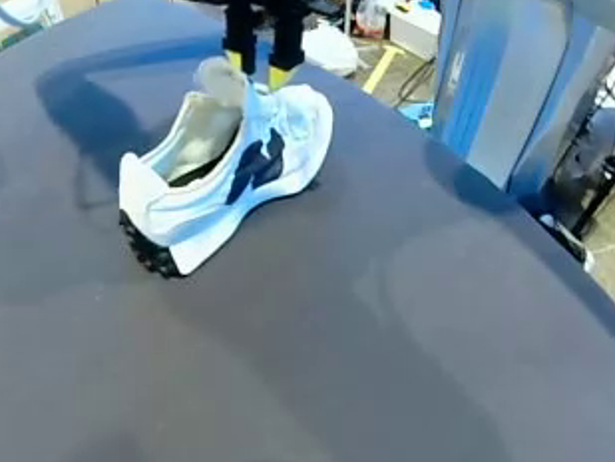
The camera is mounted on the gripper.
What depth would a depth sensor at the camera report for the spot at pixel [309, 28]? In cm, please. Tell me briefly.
247.7 cm from the camera.
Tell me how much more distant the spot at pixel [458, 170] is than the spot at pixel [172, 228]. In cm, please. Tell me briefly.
About 14.4 cm.
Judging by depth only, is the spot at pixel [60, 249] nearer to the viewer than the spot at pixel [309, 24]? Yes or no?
yes
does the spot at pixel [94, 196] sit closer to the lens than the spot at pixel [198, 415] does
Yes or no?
no
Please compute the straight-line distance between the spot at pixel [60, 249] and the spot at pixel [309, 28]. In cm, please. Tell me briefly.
Estimated: 246.7 cm.
